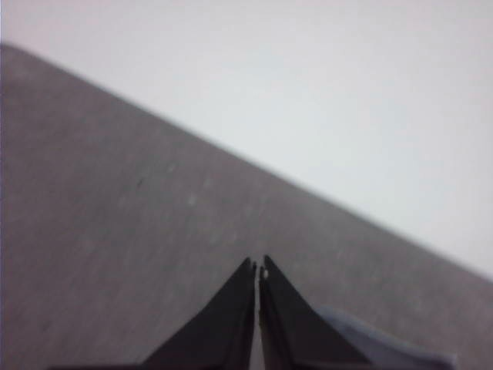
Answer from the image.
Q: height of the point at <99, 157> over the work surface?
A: 0.0 centimetres.
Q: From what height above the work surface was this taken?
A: 27.0 centimetres.
